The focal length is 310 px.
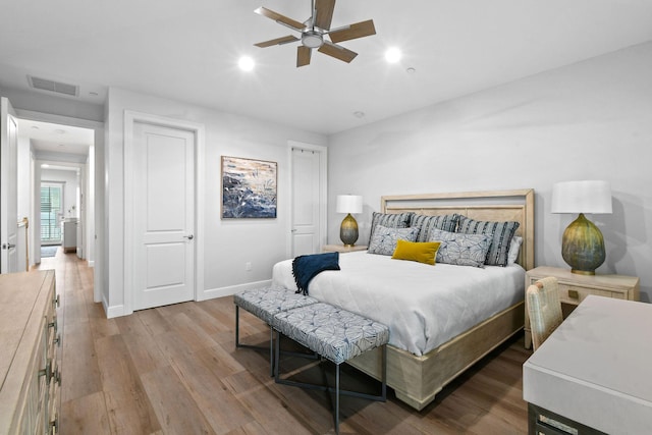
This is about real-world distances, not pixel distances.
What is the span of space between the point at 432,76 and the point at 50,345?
3.59 meters

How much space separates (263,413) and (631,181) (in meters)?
3.41

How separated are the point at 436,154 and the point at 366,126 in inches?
53.7

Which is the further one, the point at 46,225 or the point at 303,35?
the point at 46,225

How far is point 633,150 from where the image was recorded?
2.62m

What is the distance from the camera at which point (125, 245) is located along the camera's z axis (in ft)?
11.6

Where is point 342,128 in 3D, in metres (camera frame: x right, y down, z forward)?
(0.28, -1.48, 5.14)

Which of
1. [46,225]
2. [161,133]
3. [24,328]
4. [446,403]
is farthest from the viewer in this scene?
[46,225]

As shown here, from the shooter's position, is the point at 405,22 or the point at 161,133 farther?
the point at 161,133

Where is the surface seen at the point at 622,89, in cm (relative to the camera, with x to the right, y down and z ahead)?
(256, -111, 266)

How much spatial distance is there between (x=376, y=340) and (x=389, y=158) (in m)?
3.16

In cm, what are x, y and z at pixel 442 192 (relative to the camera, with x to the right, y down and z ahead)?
(147, -32, 389)

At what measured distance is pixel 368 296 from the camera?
2178 millimetres

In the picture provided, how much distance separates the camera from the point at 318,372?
2359 mm

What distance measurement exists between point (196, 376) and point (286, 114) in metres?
3.42

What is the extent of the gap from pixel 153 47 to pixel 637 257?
4454 millimetres

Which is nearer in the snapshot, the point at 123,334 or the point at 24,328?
the point at 24,328

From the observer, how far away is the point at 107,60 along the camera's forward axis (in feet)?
9.32

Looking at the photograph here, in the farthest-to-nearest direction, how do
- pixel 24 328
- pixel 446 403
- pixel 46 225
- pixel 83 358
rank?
1. pixel 46 225
2. pixel 83 358
3. pixel 446 403
4. pixel 24 328

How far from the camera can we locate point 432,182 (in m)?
4.00

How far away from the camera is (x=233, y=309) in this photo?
378 cm

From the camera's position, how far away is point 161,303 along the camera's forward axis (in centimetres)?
387

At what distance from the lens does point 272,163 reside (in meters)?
4.77
